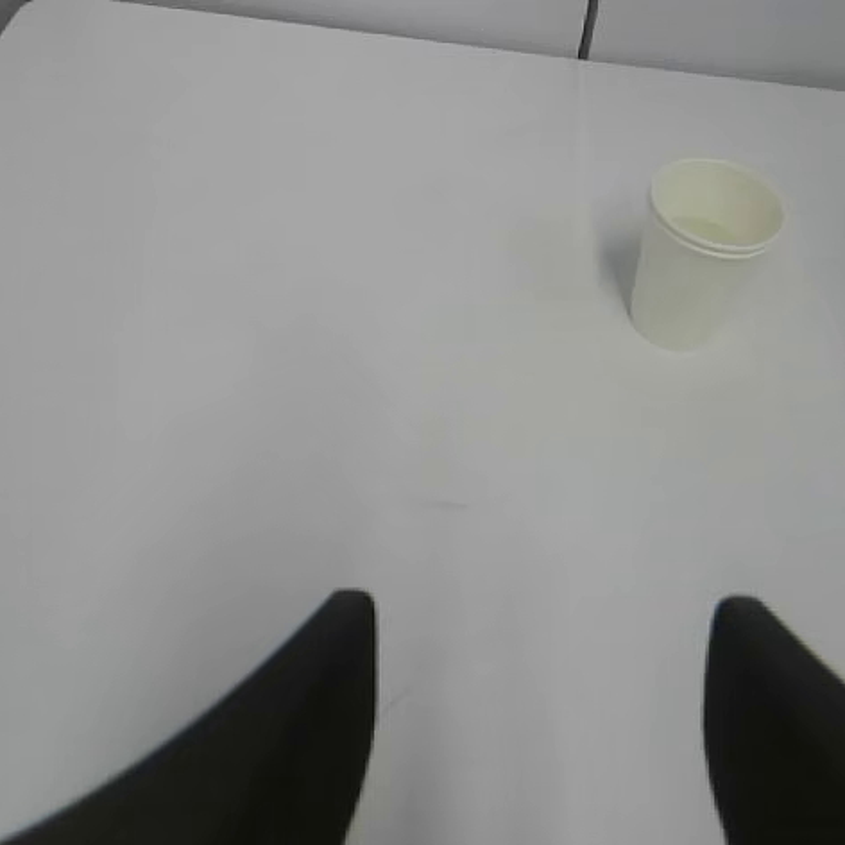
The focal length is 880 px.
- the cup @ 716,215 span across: 5.6 centimeters
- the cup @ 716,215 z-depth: 46.4 centimeters
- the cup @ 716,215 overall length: 9.8 centimeters
